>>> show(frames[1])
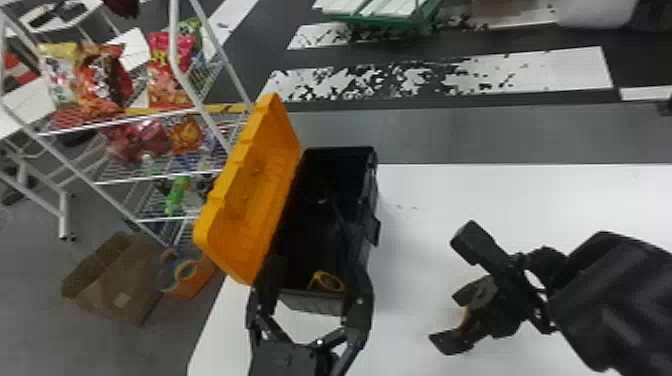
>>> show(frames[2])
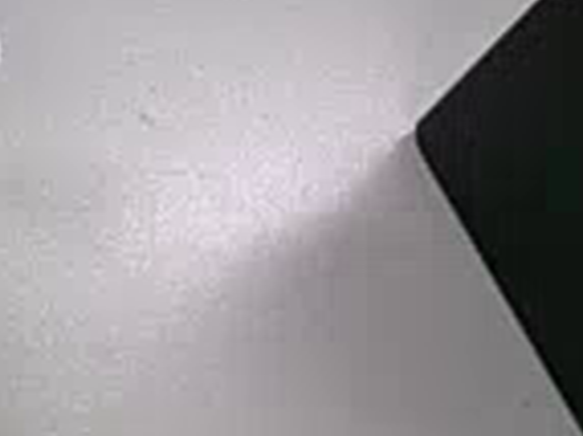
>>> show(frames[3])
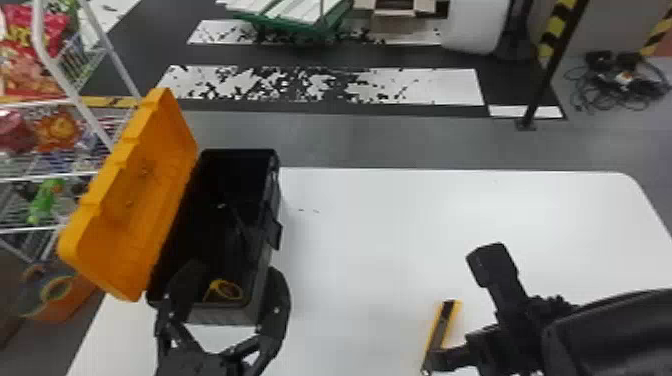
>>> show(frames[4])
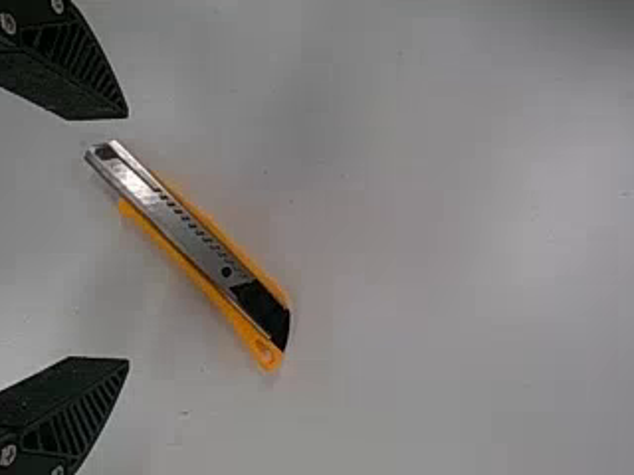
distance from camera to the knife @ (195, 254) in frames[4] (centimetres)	23
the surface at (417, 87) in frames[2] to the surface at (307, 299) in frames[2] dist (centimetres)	10
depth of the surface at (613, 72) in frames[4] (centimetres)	35
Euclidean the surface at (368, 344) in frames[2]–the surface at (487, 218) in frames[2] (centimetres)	6
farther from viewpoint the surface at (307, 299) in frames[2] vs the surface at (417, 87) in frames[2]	surface at (417, 87) in frames[2]
